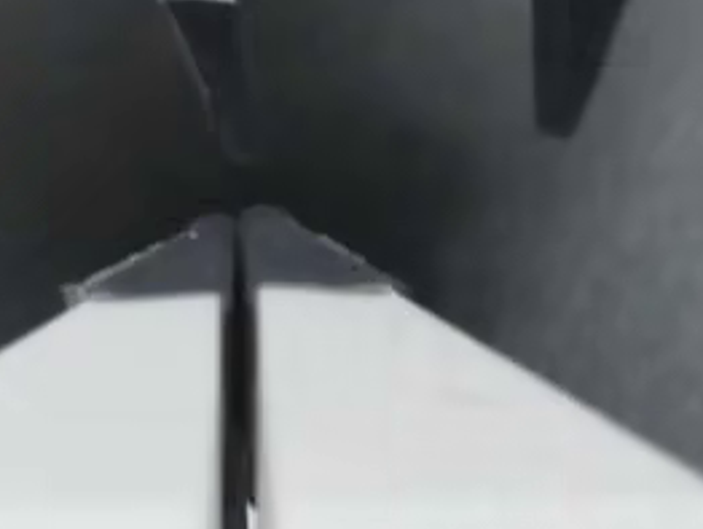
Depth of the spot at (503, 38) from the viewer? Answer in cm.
35.1

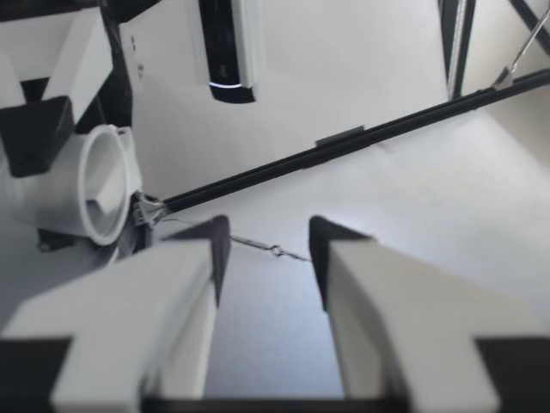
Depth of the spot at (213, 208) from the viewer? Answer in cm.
81.9

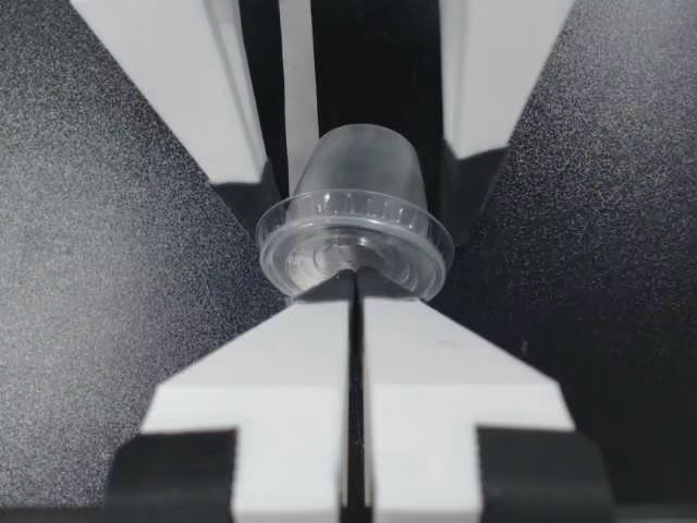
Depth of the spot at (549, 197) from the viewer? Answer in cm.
18.4

